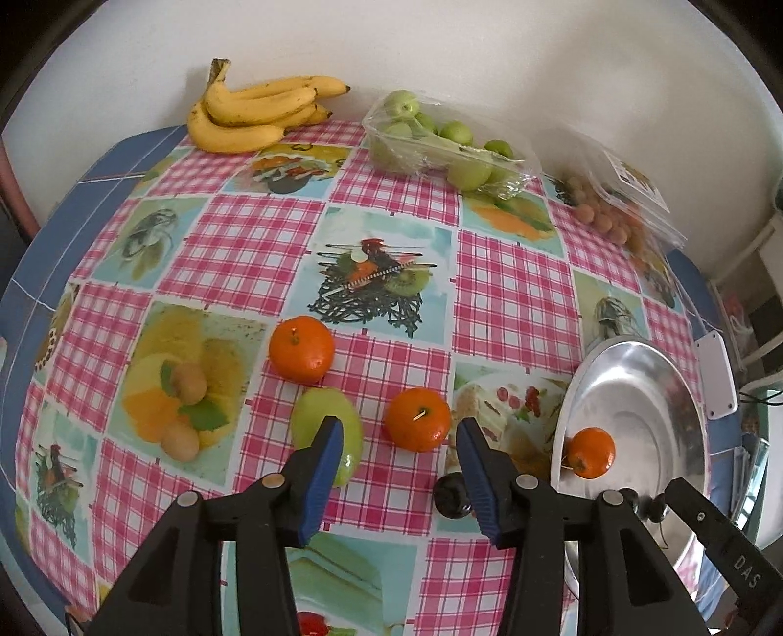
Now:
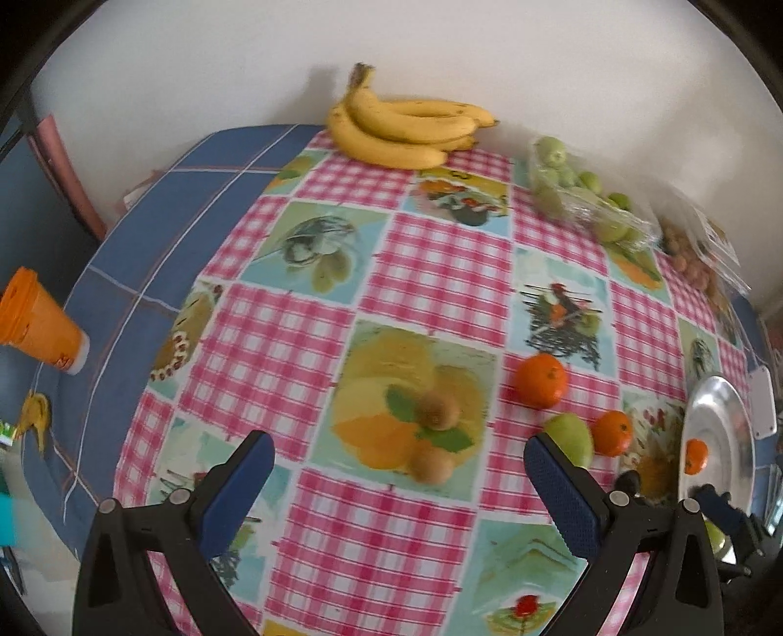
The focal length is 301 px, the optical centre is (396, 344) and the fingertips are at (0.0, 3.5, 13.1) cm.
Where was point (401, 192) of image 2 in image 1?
[230, 174]
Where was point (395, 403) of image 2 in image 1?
[165, 379]
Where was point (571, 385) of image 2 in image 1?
[364, 356]
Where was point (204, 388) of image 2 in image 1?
[59, 373]
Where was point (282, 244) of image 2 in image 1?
[124, 242]
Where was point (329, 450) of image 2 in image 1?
[119, 422]
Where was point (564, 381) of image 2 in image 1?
[329, 348]
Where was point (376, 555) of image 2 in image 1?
[150, 527]
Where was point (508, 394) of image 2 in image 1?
[272, 368]
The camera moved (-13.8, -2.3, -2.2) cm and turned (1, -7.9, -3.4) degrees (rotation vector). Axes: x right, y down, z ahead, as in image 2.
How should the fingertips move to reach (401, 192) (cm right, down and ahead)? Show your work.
In image 1: (230, 174)
Lens distortion: too large to triangulate
Depth by eye ~ 29.9 cm
Right of the camera ~ 0.5 cm
Down from the camera ~ -16.6 cm
Offset = (right, down, depth) - fingertips = (0.5, -16.6, 29.9) - (0.0, 3.5, 13.1) = (0.5, -20.1, 16.8) cm
Between the fingers? no
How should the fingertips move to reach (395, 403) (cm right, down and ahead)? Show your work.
In image 1: (165, 379)
Lens distortion: too large to triangulate
Depth by eye ~ 20.5 cm
Right of the camera = (x - centre x) * depth / focal length = (395 - 396) * 20.5 / 301 = -0.1 cm
Down from the camera = (y - centre y) * depth / focal length = (403 - 344) * 20.5 / 301 = 4.0 cm
Offset = (right, down, depth) - fingertips = (-0.1, 4.0, 20.5) - (0.0, 3.5, 13.1) = (-0.1, 0.5, 7.4) cm
Between the fingers? no
